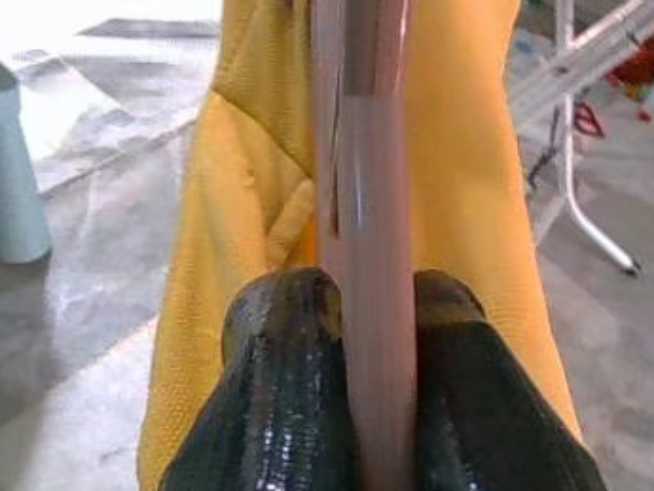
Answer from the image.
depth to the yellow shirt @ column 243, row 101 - 5.3 inches
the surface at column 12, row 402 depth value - 37.9 inches
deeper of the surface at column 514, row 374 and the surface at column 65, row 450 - the surface at column 65, row 450
